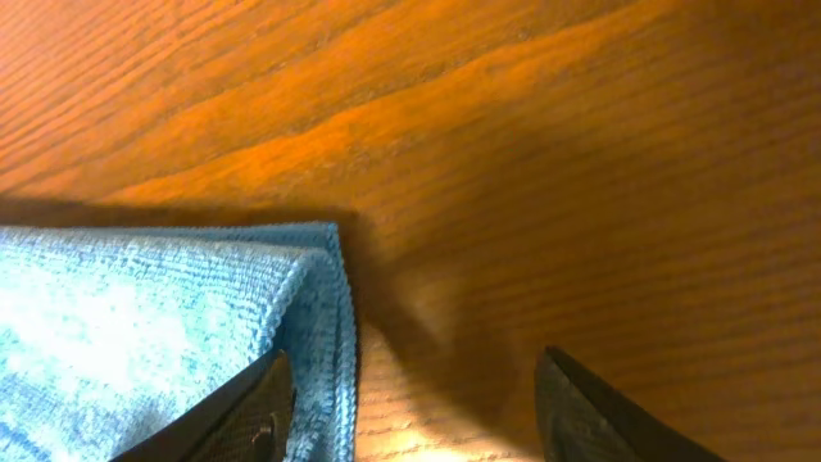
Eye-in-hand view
Question: The blue cloth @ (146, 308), left or right of the fingertips, and how much in m? Tell me briefly.
Answer: 0.078 m to the left, roughly.

Question: Would the gripper still be short of the blue cloth after advancing 0.08 m in the direction it points?
Answer: No.

